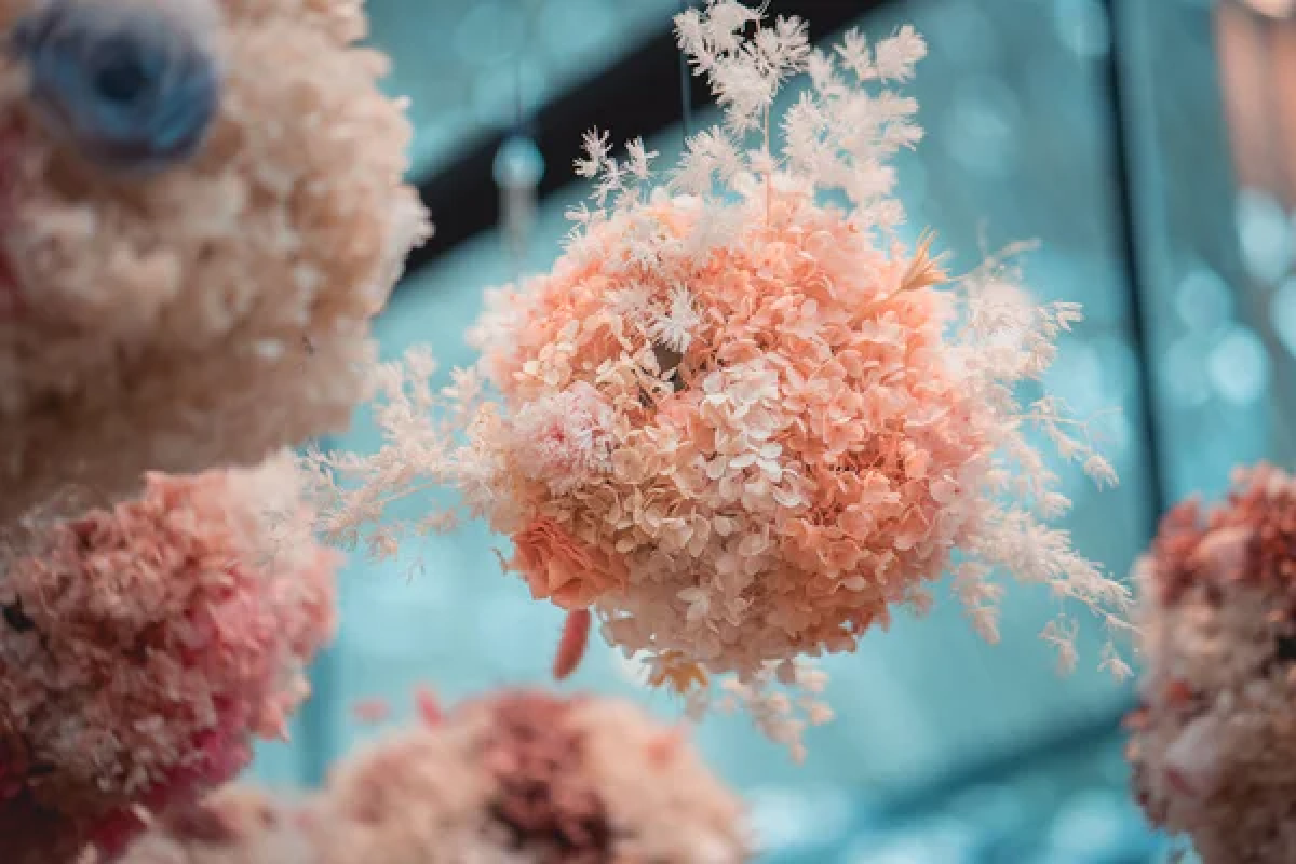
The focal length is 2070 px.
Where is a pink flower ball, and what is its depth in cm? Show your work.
Pixel: (733, 437)
Endpoints: (482, 424), (992, 463)
Apparent span = sqrt((992 - 482)^2 + (463 - 424)^2) = 511 px
Physical span: about 30.0 cm
Distance = focal length * physical span / apparent span = 2070 * 30.0 / 511 = 121.5 cm
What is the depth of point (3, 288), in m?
1.027
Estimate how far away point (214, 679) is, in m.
1.306
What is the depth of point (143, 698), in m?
1.281
